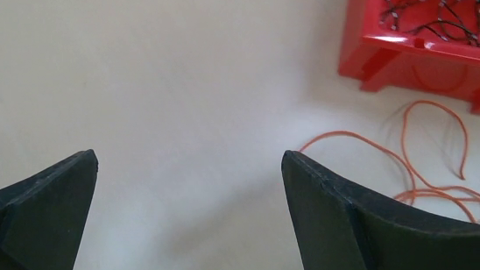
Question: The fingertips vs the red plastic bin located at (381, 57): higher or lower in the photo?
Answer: Lower.

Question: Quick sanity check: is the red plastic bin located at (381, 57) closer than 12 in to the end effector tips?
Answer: Yes.

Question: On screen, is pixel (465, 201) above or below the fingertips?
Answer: Below.

